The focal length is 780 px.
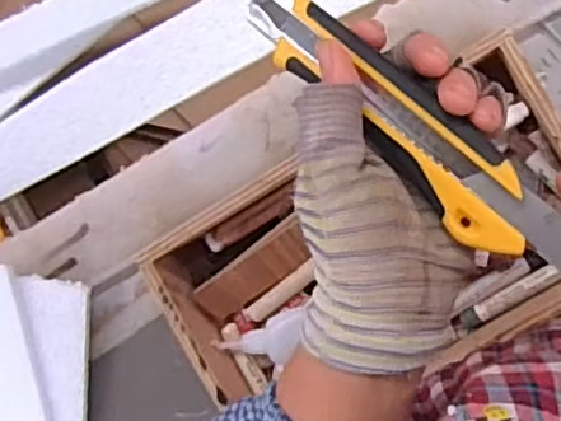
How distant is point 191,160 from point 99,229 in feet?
0.277

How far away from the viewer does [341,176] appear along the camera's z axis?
28.5 cm

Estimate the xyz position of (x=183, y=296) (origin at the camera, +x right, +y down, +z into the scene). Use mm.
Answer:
(-64, 58, 537)

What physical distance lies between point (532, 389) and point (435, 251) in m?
0.065

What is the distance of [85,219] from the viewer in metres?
0.569

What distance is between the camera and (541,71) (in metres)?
0.509

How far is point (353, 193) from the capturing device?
285mm

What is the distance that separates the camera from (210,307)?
545 millimetres

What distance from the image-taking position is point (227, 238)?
1.747 feet

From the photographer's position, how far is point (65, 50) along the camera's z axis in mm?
588

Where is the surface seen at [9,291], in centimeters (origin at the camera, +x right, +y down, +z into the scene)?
(-18.6, 5.6, 56.6)

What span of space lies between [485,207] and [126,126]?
1.143 ft

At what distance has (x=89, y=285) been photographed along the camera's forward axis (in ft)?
1.885

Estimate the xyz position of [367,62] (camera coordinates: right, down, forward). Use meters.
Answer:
(0.035, -0.059, 0.309)

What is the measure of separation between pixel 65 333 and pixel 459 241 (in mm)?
355

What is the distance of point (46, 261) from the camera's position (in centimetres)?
57.6
